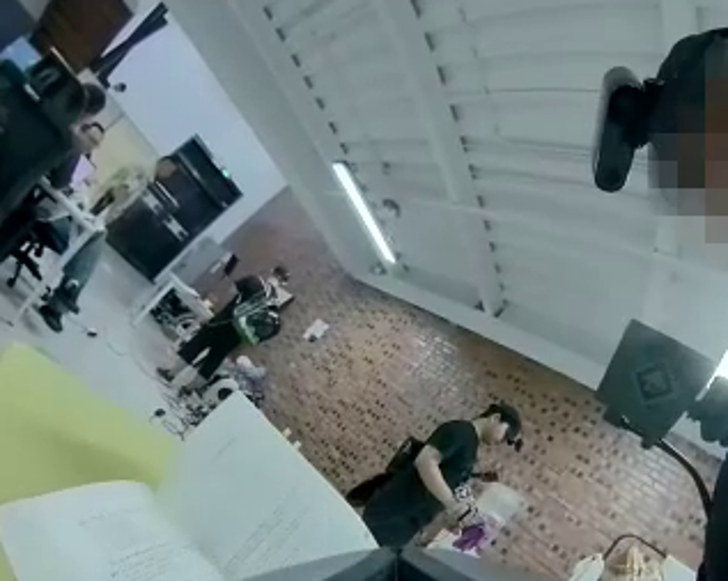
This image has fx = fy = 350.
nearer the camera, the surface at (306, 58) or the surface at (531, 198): The surface at (531, 198).
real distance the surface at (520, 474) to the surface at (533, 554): 0.62 m.
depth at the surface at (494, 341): 3.27 m.
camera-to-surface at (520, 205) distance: 2.56 m.
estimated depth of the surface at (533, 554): 1.78 m.
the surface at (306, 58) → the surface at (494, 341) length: 3.24 m.
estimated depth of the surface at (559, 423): 2.40 m.
